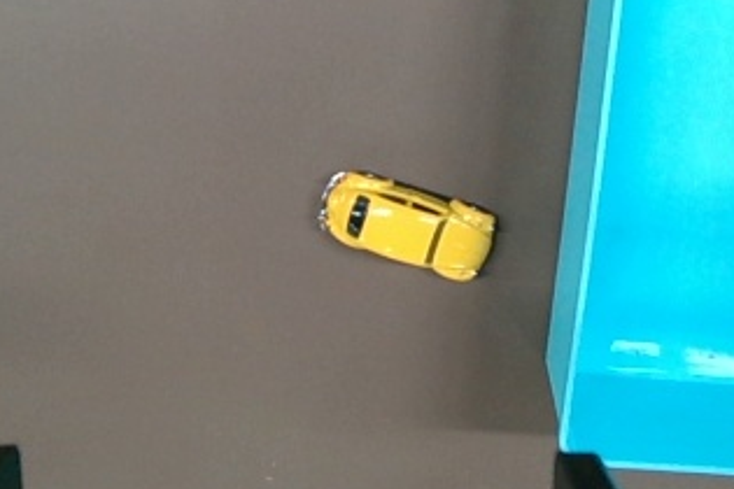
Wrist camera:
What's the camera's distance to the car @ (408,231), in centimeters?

54.8 cm

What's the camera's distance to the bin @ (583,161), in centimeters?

49.8 cm

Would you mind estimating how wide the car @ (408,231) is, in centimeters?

4.7 cm

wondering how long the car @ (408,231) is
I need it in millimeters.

109 mm

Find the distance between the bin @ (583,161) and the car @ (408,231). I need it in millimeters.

115 mm

